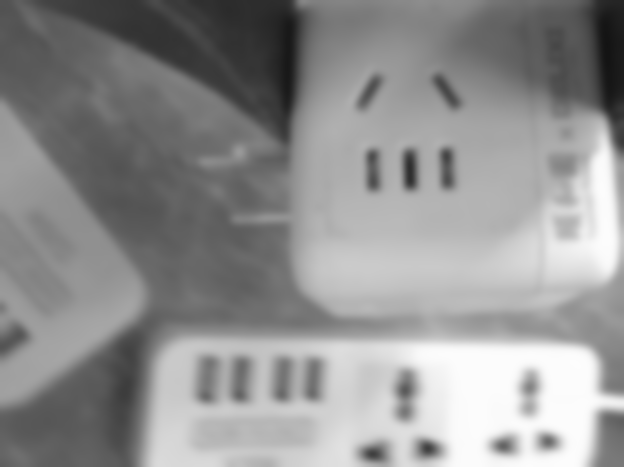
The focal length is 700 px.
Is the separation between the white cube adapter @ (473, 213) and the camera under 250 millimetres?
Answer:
Yes
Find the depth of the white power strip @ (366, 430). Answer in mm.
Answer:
220 millimetres
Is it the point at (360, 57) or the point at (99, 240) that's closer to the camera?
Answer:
The point at (360, 57)
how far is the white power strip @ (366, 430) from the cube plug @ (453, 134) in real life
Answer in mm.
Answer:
130 millimetres
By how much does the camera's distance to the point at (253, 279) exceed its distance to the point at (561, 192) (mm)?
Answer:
128 millimetres
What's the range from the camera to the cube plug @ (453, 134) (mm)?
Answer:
117 millimetres
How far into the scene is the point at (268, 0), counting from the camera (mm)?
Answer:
118 millimetres
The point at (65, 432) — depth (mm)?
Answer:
222 millimetres
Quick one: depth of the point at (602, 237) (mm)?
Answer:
111 millimetres
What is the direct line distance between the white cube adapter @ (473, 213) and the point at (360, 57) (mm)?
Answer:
34 millimetres
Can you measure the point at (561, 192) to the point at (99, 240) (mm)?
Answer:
129 millimetres
